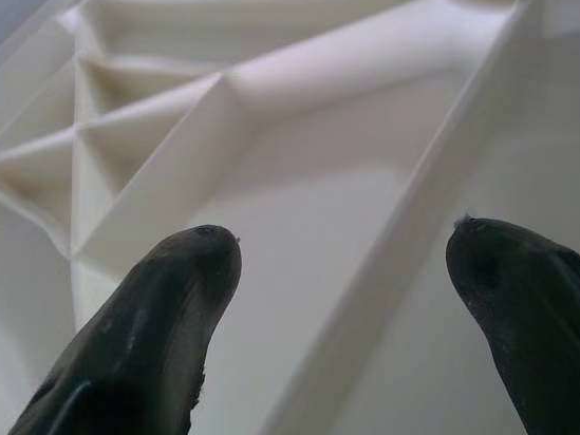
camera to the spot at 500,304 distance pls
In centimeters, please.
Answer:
Somewhere near 7.8 cm.
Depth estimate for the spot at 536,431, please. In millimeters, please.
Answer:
Somewhere near 68 mm.
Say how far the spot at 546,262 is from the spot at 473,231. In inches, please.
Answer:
Around 0.8 in.
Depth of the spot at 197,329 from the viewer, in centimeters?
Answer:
Roughly 7.5 cm from the viewpoint.
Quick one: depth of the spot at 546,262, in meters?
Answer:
It's about 0.067 m away.
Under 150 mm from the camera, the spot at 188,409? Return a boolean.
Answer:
true
